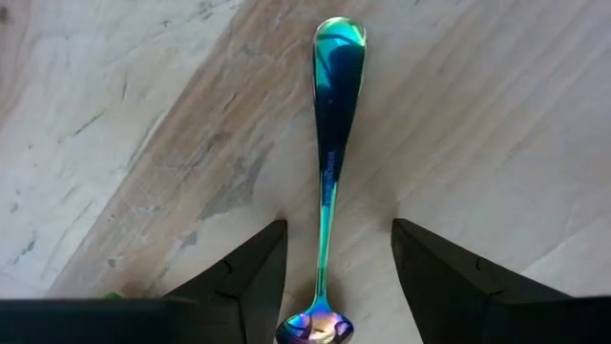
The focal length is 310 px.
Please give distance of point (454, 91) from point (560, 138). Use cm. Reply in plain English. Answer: Somewhere around 4.1 centimetres.
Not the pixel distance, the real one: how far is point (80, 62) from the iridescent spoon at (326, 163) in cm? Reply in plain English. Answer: 7.5 centimetres
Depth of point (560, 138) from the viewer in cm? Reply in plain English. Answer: Around 9.8 centimetres.
